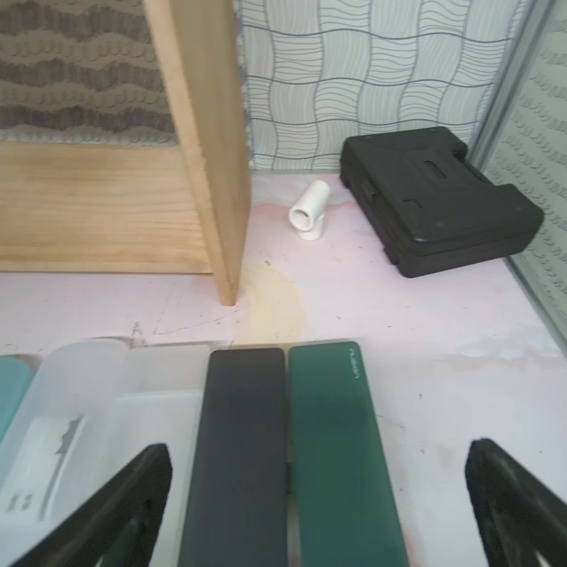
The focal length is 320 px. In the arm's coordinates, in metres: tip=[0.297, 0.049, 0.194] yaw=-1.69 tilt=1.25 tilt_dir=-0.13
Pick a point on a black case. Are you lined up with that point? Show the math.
Black case: at (244, 442)
Spot straight below the gripper: (304, 544)
Error right in the image ≈ -0.047 m
Error up in the image ≈ 0.056 m
Image right, in the arm's axes = (cos(yaw), sin(yaw)) = (cos(-1.69), sin(-1.69)) = (-0.119, -0.993)
Image up, in the arm's axes = (-sin(yaw), cos(yaw)) = (0.993, -0.119)
Move = error right × image right + error up × image up = -0.047 × (-0.119, -0.993) + 0.056 × (0.993, -0.119) = (0.061, 0.040) m
Target = tip + move = (0.297, 0.049) + (0.061, 0.040) = (0.358, 0.089) m
Length of the move = √(0.061² + 0.040²) = 0.073 m
Lined up (within 0.02 m)? 0.073 ≥ 0.02, so no
